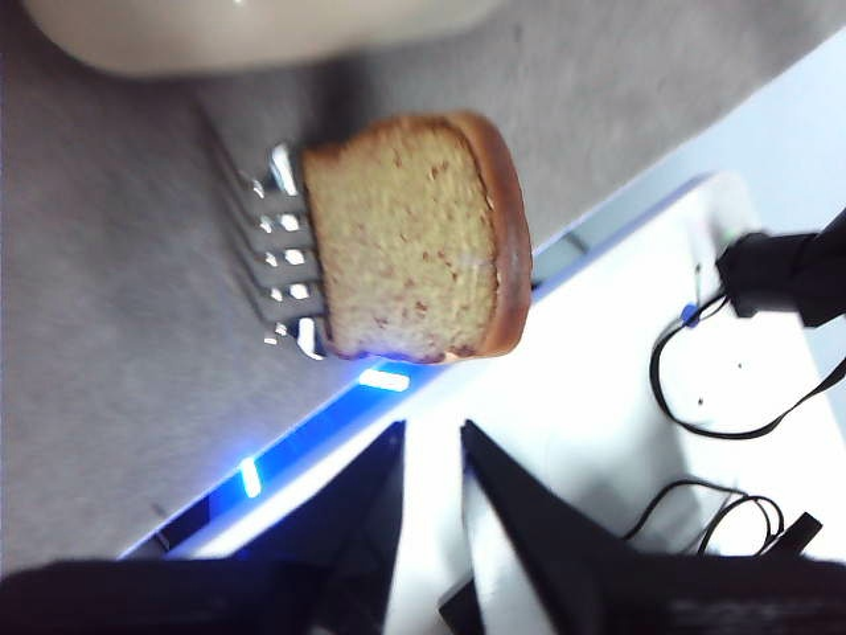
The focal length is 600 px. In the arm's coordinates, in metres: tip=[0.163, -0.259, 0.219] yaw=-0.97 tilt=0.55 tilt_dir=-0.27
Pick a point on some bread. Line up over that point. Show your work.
Bread: pixel (415, 201)
Going straight down, the gripper lands at: (266, 365)
Offset right in the image ≈ 0.045 m
Offset up in the image ≈ 0.075 m
Image right, in the arm's axes = (cos(yaw), sin(yaw)) = (cos(-0.97), sin(-0.97)) = (0.565, -0.825)
Image up, in the arm's axes = (-sin(yaw), cos(yaw)) = (0.825, 0.565)
Move = offset right × image right + offset up × image up = 0.045 × (0.565, -0.825) + 0.075 × (0.825, 0.565) = (0.087, 0.005) m
Goal = tip + move = (0.163, -0.259) + (0.087, 0.005) = (0.250, -0.254) m
Distance to move = √(0.087² + 0.005²) = 0.087 m
Lined up before the move (within 0.02 m)? 0.087 ≥ 0.02, so no
